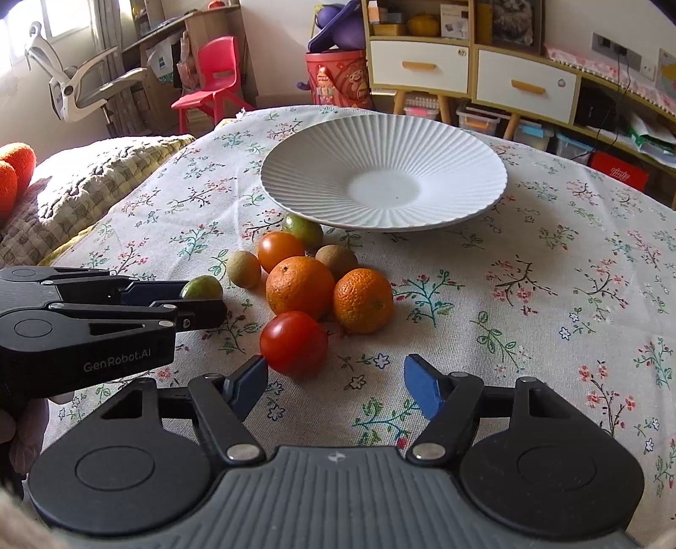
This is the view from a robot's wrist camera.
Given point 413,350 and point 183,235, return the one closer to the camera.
point 413,350

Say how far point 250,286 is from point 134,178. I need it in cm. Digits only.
33

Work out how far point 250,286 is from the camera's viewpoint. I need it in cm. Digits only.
21

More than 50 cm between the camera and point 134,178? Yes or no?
no

